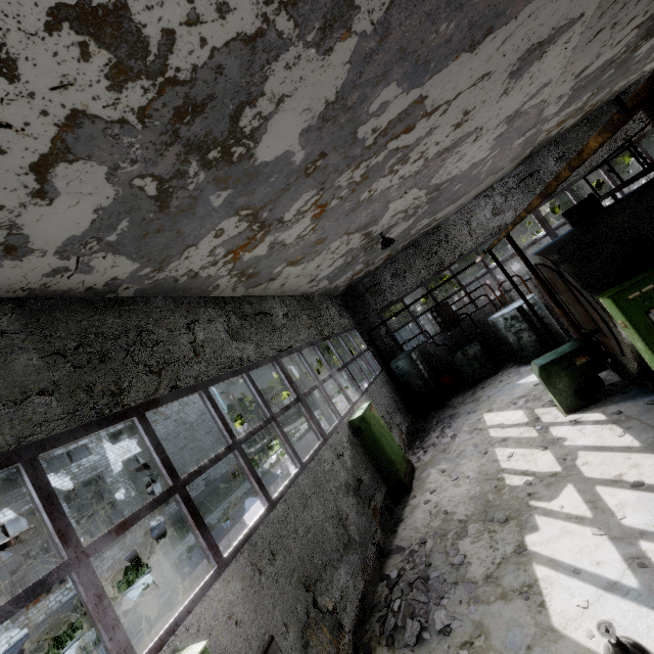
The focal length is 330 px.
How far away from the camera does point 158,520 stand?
2650 cm

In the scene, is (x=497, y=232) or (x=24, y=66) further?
(x=497, y=232)

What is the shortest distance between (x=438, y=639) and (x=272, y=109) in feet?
24.1

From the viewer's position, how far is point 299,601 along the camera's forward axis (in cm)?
488

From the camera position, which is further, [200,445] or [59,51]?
[200,445]

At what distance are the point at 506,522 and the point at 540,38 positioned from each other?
28.2 feet

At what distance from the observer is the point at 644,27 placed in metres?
7.99

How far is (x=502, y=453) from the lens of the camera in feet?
26.7

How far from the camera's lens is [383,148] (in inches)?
236

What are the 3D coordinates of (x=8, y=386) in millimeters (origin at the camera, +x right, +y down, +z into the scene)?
(-3405, 639, 3498)

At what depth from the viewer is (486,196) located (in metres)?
14.3

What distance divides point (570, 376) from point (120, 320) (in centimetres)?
960

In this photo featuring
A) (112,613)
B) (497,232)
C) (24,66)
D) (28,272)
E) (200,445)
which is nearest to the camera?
(24,66)

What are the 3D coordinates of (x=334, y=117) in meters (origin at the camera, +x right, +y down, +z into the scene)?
(0.10, -2.86, 4.46)

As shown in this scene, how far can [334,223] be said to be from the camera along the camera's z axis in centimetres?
783

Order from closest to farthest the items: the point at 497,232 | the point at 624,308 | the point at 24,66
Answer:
the point at 24,66 → the point at 624,308 → the point at 497,232

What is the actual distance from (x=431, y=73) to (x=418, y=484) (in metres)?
9.30

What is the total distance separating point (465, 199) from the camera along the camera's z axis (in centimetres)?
1373

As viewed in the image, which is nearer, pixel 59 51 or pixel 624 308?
pixel 59 51

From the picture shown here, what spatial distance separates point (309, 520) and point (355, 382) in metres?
6.17

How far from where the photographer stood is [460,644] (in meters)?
4.43

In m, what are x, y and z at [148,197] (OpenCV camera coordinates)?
(-2.10, -1.52, 3.86)

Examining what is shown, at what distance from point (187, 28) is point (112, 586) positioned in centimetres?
2557
